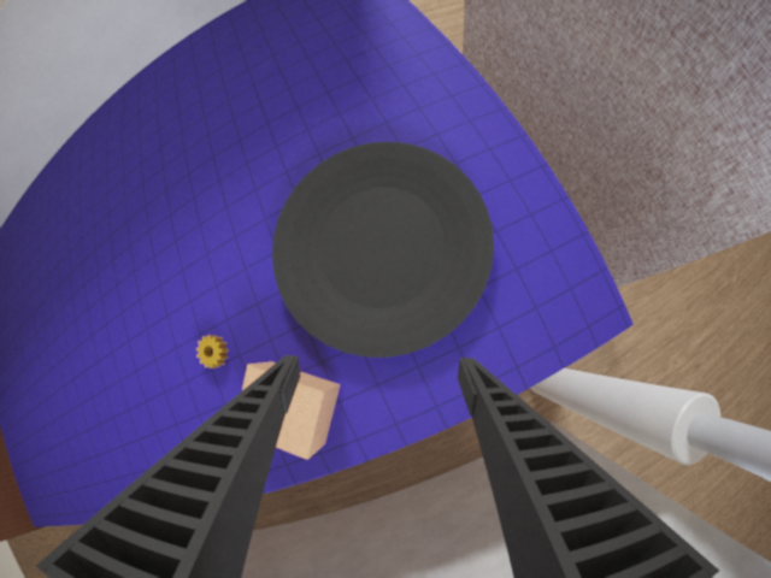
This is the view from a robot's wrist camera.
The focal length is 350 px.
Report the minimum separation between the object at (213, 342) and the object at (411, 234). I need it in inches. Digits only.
3.9
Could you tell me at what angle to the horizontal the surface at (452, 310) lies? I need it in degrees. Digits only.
21
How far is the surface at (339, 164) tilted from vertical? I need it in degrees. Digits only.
69
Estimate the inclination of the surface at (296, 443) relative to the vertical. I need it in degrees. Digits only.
90
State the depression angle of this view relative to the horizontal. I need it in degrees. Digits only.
78
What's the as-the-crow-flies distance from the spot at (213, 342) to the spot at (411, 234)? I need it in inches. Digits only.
10.2
